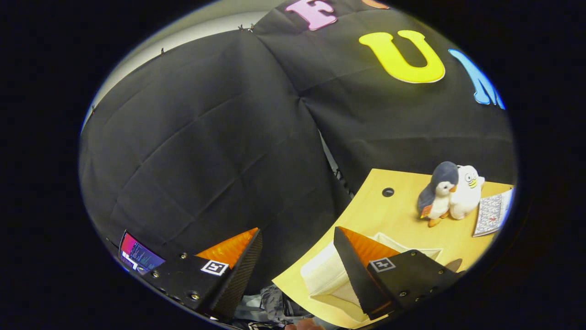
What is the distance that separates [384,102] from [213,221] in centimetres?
106.9

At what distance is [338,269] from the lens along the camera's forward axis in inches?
15.58

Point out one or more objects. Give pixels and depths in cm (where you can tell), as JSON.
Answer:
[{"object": "wooden table", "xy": [393, 215], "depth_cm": 47.1}, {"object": "patterned printed sheet", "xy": [492, 213]}, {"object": "cream-white storage box", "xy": [322, 275], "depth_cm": 39.9}, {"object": "lit screen", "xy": [137, 256]}]

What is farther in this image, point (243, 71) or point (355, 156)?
point (355, 156)

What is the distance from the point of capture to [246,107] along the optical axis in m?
0.669

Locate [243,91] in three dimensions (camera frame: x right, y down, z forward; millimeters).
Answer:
(-277, -467, 638)

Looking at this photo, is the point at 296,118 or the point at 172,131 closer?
the point at 172,131

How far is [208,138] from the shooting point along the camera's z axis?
600 mm

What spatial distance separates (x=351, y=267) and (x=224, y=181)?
71.5 cm

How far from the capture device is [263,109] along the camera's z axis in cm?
71.3

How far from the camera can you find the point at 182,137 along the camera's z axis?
1.721 feet

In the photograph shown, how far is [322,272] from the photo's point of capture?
41.3 centimetres

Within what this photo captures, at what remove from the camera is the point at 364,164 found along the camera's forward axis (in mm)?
846

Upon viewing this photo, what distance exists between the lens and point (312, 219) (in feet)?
3.349

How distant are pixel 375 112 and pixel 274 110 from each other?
52.0cm

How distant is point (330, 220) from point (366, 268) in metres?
1.147

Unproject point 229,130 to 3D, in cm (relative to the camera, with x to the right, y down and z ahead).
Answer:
(-33.0, -22.2, 64.8)

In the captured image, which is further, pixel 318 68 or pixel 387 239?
pixel 318 68
